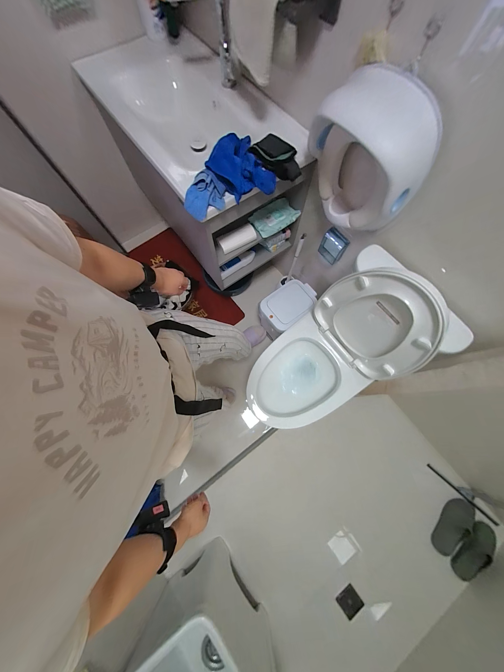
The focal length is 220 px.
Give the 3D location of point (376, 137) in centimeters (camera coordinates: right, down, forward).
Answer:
(27.4, -43.7, 48.0)

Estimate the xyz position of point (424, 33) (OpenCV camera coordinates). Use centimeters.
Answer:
(31.7, -55.4, 40.0)

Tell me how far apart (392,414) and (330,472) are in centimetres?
48.1

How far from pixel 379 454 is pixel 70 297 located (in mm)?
1513

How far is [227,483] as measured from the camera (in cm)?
120.6

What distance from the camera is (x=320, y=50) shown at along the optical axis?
569 millimetres

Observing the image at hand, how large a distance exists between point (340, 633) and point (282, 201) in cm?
178.9

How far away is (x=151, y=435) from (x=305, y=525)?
1252mm

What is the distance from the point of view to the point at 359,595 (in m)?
0.944

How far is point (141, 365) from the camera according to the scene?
260 mm

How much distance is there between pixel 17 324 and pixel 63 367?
0.042 meters

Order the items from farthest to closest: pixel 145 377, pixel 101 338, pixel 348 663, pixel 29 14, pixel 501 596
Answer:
pixel 501 596 → pixel 348 663 → pixel 29 14 → pixel 145 377 → pixel 101 338

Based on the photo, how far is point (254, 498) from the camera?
116.9cm

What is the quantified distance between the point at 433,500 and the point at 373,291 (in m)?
1.142

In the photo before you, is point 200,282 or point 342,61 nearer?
point 342,61

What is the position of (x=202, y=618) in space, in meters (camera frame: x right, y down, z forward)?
(-0.140, 0.793, 0.613)

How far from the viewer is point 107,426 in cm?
20.2

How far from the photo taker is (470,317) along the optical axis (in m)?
0.677

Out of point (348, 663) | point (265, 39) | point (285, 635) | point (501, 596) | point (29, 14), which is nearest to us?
point (265, 39)

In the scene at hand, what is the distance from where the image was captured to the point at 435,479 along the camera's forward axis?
1.065 m

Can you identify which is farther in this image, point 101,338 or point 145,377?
point 145,377

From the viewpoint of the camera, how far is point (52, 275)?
19.4 cm
